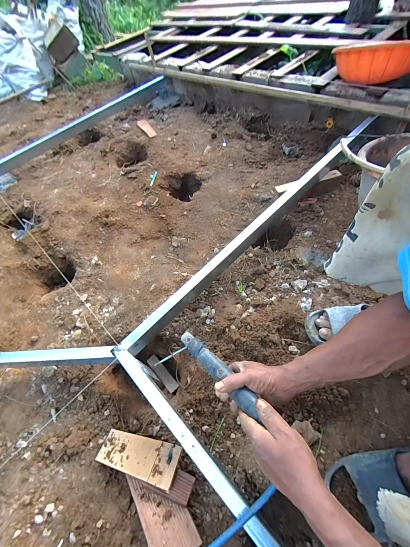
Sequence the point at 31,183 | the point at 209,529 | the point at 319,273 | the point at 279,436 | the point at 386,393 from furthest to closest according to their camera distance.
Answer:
1. the point at 31,183
2. the point at 319,273
3. the point at 386,393
4. the point at 209,529
5. the point at 279,436

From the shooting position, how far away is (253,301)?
0.73 metres

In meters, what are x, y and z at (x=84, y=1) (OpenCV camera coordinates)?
(-0.849, -1.913, 1.729)

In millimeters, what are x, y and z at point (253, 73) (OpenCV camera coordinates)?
(238, -976, 1199)

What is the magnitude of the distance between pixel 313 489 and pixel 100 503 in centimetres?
47.6

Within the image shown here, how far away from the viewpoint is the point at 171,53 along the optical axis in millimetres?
1524

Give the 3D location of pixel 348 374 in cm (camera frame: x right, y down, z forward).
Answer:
(22.8, 16.1, 39.1)

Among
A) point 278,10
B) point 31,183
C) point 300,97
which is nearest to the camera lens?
point 300,97

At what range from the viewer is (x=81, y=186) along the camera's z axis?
1180 millimetres

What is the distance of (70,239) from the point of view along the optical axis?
39.13 inches

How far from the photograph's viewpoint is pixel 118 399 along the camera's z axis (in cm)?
65.8

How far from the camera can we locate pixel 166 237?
3.143 ft

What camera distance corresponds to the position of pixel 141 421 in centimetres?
60.8

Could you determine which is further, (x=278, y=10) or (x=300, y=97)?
(x=278, y=10)

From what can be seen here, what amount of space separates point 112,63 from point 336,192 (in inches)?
70.73

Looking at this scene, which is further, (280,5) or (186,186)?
(280,5)

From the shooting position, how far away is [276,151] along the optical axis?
44.37 inches

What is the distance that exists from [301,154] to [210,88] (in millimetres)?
758

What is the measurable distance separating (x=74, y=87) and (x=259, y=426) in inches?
94.79

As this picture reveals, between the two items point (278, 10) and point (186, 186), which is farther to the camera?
point (278, 10)

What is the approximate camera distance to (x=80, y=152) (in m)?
1.34

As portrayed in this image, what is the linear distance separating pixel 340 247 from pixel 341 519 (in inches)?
15.47

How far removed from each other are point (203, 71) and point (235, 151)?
21.43 inches
